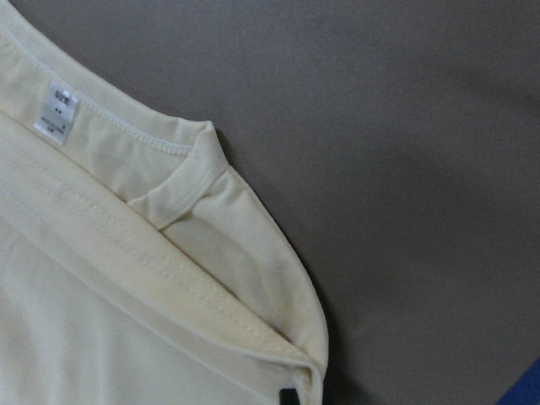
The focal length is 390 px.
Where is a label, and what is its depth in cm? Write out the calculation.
Location: (55, 121)
Endpoints: (48, 136), (66, 91)
Span in the image = √((66 − 48)² + (136 − 91)²) = 48 px
Actual span ≈ 2.8 cm
Distance = focal length × actual span / span in the image = 390 × 2.8 / 48 = 22.8 cm
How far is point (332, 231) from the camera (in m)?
0.17
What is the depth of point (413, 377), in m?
0.17
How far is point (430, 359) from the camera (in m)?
0.16
